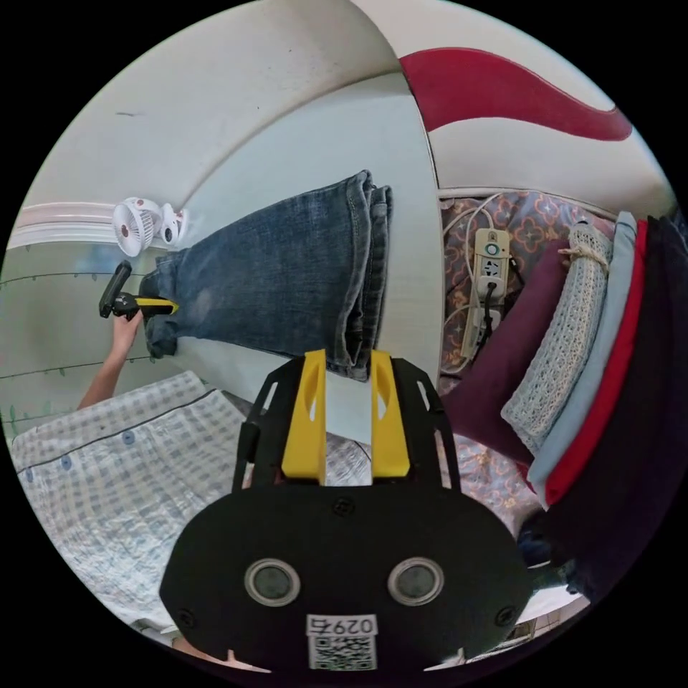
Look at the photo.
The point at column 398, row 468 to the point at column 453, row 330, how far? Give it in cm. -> 47.0 cm
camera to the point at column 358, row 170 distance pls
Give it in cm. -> 21.8 cm
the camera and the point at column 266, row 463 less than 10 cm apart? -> yes
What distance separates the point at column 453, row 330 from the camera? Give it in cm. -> 44.8 cm
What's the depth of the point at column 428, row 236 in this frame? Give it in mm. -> 190 mm
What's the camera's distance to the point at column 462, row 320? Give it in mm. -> 431 mm
